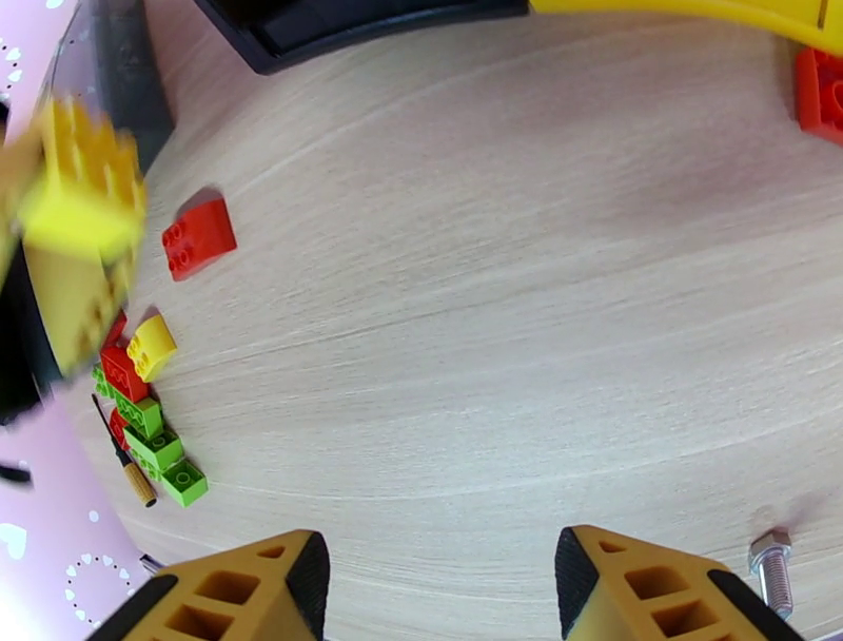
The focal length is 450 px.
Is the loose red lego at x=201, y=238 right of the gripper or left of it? Left, as far as I can tell.
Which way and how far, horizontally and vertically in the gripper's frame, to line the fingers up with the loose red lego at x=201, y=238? Go 0.134 m left and 0.030 m up.
